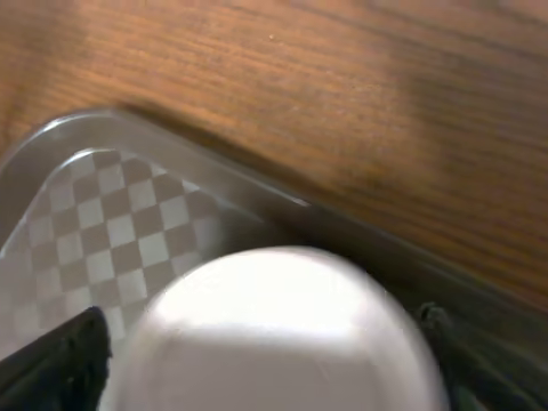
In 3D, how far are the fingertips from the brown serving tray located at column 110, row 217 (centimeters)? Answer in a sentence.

The Euclidean distance from the gripper fingertips to the brown serving tray located at column 110, row 217 is 10 cm.

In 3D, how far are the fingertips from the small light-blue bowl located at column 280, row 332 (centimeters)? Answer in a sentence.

The Euclidean distance from the gripper fingertips to the small light-blue bowl located at column 280, row 332 is 3 cm.

